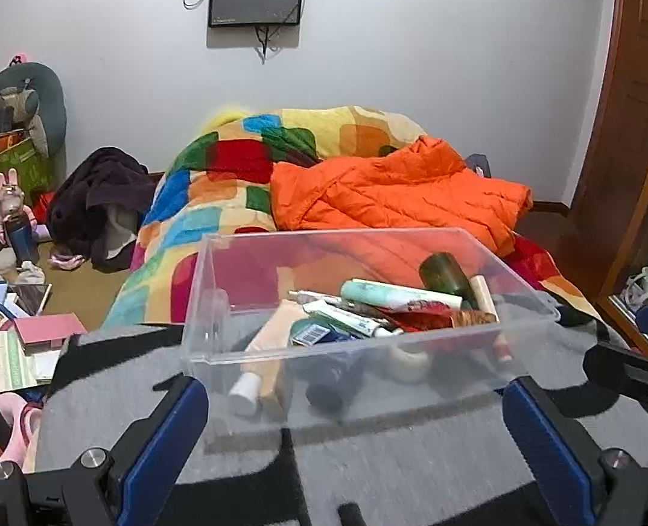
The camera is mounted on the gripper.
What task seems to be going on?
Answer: Sorting toiletries in a bin
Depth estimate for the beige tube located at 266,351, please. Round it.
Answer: 19 cm
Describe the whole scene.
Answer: A clear plastic bin holding tubes and bottles sits on a grey and black patterned surface, with blue-padded gripper jaws on either side. Behind it are a colorful patchwork quilt and a bright orange puffy item. Dark clothing, books and other belongings are piled on the left, and a brown wooden door is on the right.
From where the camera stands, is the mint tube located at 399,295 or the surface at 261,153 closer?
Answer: The mint tube located at 399,295
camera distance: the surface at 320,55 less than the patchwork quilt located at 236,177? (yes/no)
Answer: No
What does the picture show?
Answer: A gripper faces a clear bin of assorted tubes and bottles in a cluttered bedroom.
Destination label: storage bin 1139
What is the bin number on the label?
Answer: The bin number is 1139.
